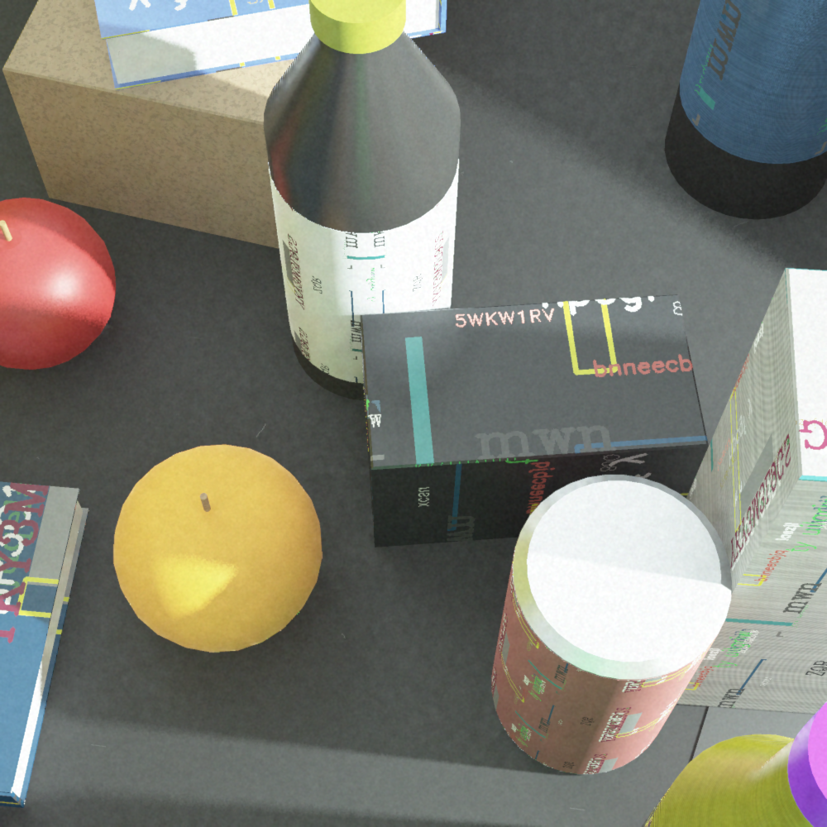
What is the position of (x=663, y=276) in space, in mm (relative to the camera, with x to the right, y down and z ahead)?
(110, -60, 615)

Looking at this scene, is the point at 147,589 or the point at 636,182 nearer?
the point at 147,589

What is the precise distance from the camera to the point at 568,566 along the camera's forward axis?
42.0cm

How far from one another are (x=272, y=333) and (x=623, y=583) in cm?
23.6

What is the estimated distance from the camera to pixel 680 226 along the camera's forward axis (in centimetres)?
62.8

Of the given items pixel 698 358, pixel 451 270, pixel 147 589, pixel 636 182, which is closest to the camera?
pixel 147 589

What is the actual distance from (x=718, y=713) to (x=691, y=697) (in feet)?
0.05

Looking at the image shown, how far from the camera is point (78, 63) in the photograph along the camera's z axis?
55.8cm

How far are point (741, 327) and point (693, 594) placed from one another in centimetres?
21.6

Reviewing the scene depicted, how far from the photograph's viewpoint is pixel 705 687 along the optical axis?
50.4 cm

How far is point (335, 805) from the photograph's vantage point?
507mm

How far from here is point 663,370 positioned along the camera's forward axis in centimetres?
51.0

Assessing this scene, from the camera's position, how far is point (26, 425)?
578 mm

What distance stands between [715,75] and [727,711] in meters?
0.25

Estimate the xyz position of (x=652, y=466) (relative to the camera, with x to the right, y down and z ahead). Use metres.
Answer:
(0.087, 0.019, 0.507)

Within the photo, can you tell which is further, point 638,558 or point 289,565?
point 289,565

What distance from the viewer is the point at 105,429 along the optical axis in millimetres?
578

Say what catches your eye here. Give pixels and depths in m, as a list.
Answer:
- bottle (360, 183): 0.459 m
- box (521, 410): 0.502 m
